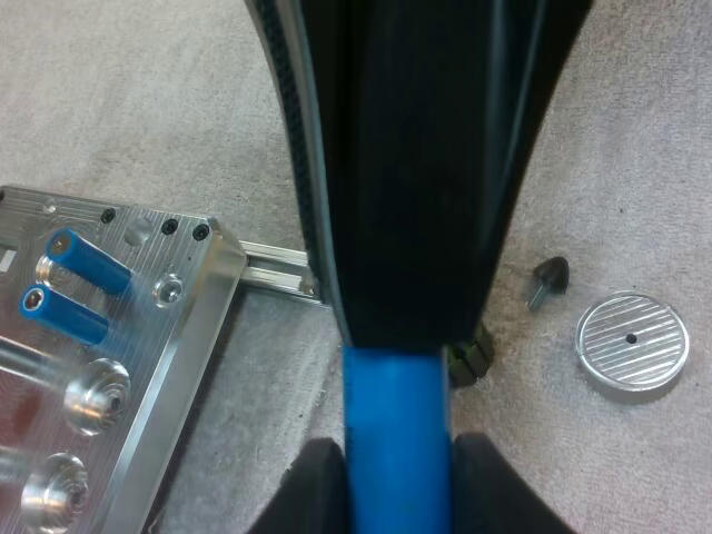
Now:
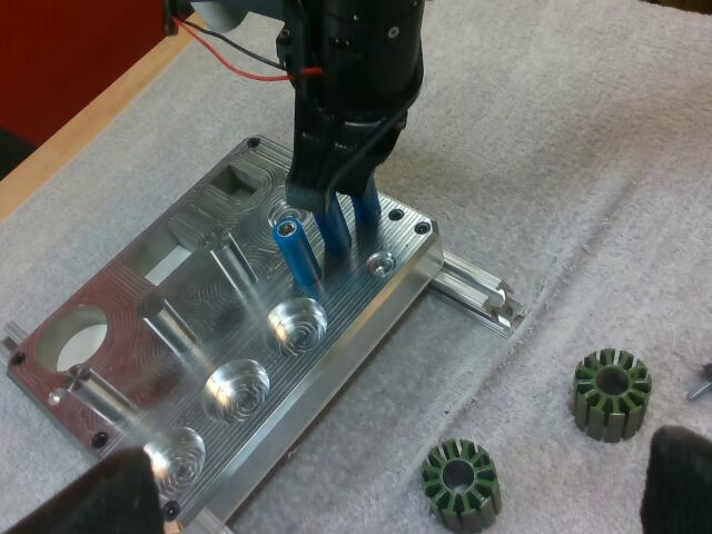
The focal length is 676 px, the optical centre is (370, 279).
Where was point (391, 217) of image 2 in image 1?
[165, 231]
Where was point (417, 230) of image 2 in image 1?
[197, 237]
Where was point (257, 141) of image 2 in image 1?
[2, 194]
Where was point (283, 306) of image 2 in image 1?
[77, 378]
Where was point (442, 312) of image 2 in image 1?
[267, 306]
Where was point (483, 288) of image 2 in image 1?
[296, 268]
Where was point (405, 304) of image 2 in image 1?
[218, 318]
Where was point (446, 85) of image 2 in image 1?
[201, 48]
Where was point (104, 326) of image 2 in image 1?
out of view
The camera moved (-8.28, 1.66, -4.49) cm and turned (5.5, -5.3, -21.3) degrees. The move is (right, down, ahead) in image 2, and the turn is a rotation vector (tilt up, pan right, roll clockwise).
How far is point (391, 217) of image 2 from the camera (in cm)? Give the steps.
Match in image 1: (165, 231)
Lens distortion: small
Without the rotation = (165, 231) rotated by (-5.5, 5.3, 21.3) degrees = (250, 237)
Disparity in x = 250 - 391 = -141 px
Pixels from centre = 250 - 370 = -120 px
Depth = (focal length × move right - pixels from centre × move ahead) / disparity = (676 × (-8.28) - (-120) × (-4.49)) / (-141) = (-5597.28 - 538.8) / (-141) = -6136.08 / (-141) = 43.5 cm
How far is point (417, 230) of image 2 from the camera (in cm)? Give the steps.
Match in image 1: (197, 237)
Lens distortion: small
Without the rotation = (197, 237) rotated by (-5.5, 5.3, 21.3) degrees = (276, 253)
Disparity in x = 276 - 417 = -141 px
Pixels from centre = 276 - 370 = -94 px
Depth = (focal length × move right - pixels from centre × move ahead) / disparity = (676 × (-8.28) - (-94) × (-4.49)) / (-141) = (-5597.28 - 422.06) / (-141) = -6019.34 / (-141) = 42.7 cm
